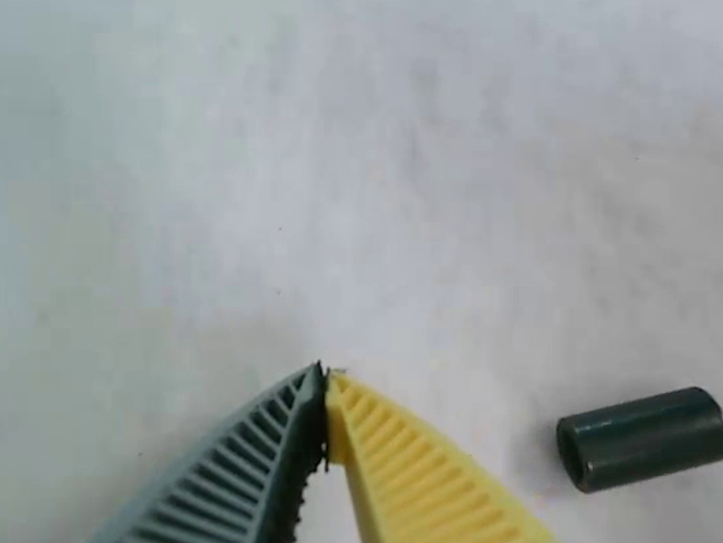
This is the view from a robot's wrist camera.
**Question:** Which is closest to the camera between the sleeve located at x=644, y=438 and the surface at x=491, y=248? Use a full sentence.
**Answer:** Between the sleeve located at x=644, y=438 and the surface at x=491, y=248, the one that comes first in depth is the sleeve located at x=644, y=438.

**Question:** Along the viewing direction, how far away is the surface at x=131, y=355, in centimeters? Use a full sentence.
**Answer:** Relative to the camera, the surface at x=131, y=355 sits at a depth of 15.8 cm.

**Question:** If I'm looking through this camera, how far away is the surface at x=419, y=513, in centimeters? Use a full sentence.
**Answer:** The distance from the camera to the surface at x=419, y=513 is 9.1 cm.

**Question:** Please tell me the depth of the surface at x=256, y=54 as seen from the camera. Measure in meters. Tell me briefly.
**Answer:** The depth of the surface at x=256, y=54 is 0.179 m.

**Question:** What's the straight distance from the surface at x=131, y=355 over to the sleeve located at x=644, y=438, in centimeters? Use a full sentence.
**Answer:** The vector from the surface at x=131, y=355 to the sleeve located at x=644, y=438 has a length of 12.8 cm.

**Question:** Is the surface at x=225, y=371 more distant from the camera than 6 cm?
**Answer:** yes

